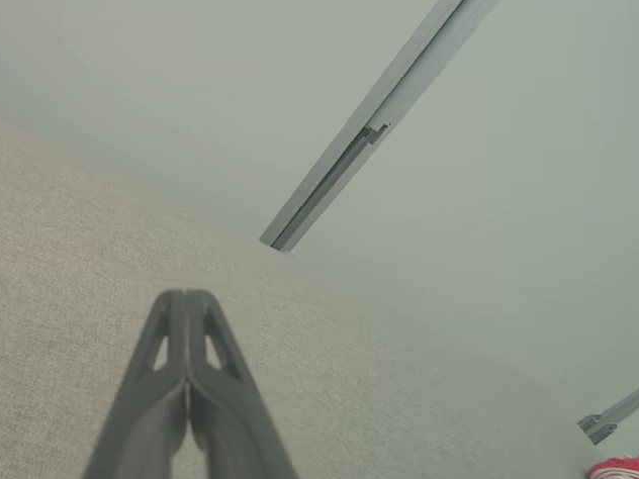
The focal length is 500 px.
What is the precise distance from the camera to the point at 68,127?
0.656m

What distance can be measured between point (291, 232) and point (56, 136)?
41.8 cm

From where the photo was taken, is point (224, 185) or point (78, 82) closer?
point (78, 82)

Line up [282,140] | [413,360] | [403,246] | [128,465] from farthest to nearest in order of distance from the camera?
1. [403,246]
2. [282,140]
3. [413,360]
4. [128,465]

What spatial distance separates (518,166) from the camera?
3.011 feet

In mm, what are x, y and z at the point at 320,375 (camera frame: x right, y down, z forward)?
(0, 100, 368)

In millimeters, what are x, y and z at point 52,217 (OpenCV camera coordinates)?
(-182, -16, 313)

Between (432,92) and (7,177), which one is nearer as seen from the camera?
(7,177)

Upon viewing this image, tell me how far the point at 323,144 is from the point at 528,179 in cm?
36.8

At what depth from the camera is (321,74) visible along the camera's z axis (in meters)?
0.738

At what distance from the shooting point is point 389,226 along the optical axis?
920 millimetres

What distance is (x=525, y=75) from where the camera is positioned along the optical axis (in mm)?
833

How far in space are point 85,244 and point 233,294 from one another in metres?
0.120

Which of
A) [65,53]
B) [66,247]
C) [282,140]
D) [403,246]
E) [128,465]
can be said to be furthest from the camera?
[403,246]

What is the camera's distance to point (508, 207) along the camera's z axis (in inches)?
37.73

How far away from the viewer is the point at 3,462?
171 millimetres

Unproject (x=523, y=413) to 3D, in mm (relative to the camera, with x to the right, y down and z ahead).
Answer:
(226, 199, 613)

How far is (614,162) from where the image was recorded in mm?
961

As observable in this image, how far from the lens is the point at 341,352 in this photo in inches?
16.50

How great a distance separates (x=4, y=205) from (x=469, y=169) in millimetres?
757

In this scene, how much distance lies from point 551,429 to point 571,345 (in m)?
0.617

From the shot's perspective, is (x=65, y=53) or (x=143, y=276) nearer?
(x=143, y=276)

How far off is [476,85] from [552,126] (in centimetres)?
15.8
